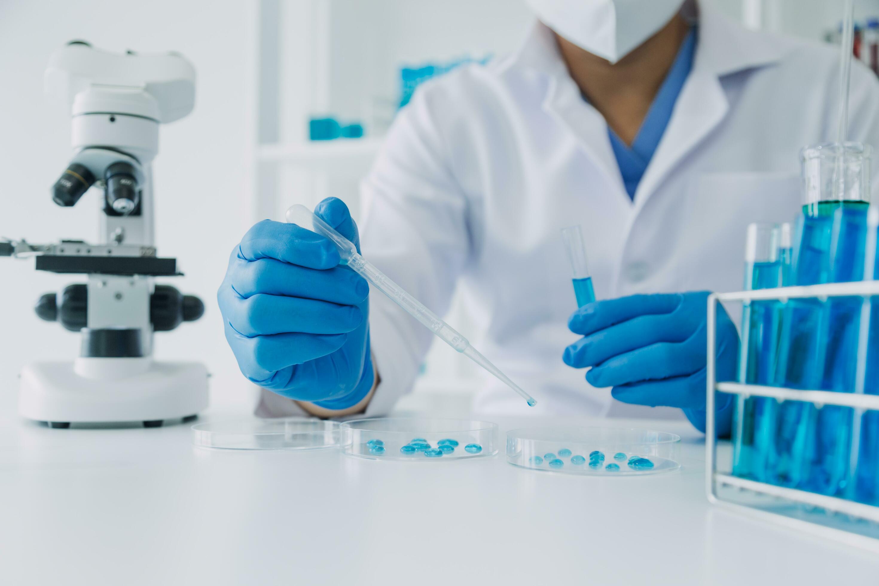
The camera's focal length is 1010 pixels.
Of the test tube located at (x=757, y=351) and the glass petri dish located at (x=593, y=450), the one sitting further away is the glass petri dish.
Physically, the glass petri dish located at (x=593, y=450) is about 10.4 centimeters in length.
Taking its longest dimension, the test tube located at (x=757, y=351) measures about 12.6 centimeters.
The test tube located at (x=757, y=351) measures 1.8 centimeters across.
From the test tube located at (x=757, y=351) to the glass petri dish located at (x=593, y=450) it is 14.1 centimeters.
